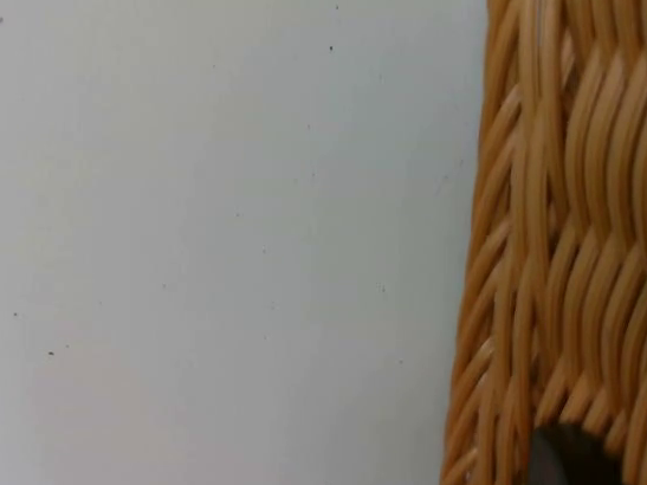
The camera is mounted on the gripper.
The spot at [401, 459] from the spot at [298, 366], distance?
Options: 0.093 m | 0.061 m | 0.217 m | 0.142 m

0.061 m

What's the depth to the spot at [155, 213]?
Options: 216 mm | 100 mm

216 mm

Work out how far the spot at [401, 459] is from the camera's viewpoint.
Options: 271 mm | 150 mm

271 mm

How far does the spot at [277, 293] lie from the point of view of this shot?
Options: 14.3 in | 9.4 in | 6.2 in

9.4 in

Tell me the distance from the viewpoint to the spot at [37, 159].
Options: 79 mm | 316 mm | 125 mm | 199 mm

199 mm

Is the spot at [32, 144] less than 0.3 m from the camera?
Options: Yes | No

Yes

